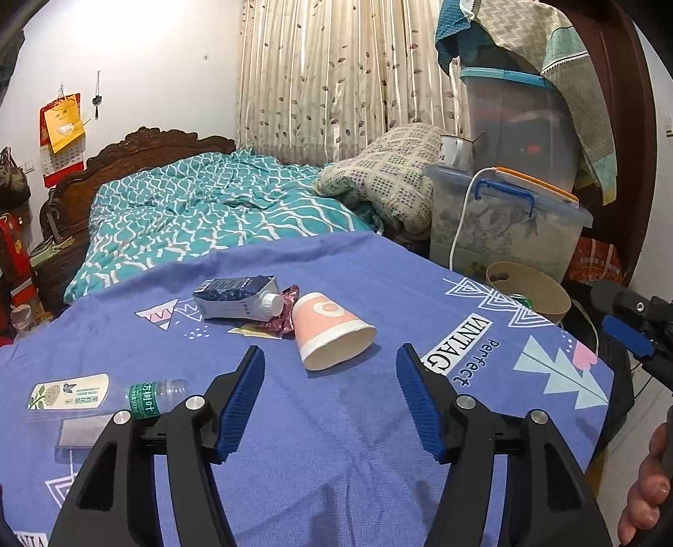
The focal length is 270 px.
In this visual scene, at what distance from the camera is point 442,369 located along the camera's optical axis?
0.270m

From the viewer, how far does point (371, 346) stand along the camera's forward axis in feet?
1.024

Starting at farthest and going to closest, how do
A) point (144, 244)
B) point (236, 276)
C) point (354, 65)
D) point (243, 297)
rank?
1. point (354, 65)
2. point (144, 244)
3. point (236, 276)
4. point (243, 297)

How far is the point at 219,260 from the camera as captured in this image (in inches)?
19.95

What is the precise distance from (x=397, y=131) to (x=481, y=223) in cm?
60.0

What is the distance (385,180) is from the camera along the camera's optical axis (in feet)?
2.406

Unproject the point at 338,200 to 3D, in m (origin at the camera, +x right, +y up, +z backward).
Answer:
(0.009, 0.265, -0.952)

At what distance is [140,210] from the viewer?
111.9 cm

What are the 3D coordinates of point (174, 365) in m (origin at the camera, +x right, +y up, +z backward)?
(-0.201, -0.112, -0.273)

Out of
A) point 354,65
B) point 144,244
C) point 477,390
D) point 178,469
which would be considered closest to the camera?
point 178,469

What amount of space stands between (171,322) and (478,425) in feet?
1.378

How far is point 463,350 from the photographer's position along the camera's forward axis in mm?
296

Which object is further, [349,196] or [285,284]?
[349,196]

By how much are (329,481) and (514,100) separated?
0.801 metres

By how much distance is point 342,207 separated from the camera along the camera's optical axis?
2.797 feet

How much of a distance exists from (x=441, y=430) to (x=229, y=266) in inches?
20.21

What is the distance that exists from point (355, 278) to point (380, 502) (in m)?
0.370

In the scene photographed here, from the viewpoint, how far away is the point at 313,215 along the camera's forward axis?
0.784 meters

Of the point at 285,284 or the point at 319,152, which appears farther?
the point at 319,152

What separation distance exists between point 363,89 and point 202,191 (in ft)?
3.571

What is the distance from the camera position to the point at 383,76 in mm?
1174

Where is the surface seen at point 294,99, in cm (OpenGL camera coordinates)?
(-29.8, 126.3, -161.5)

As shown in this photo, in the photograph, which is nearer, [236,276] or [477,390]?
[477,390]
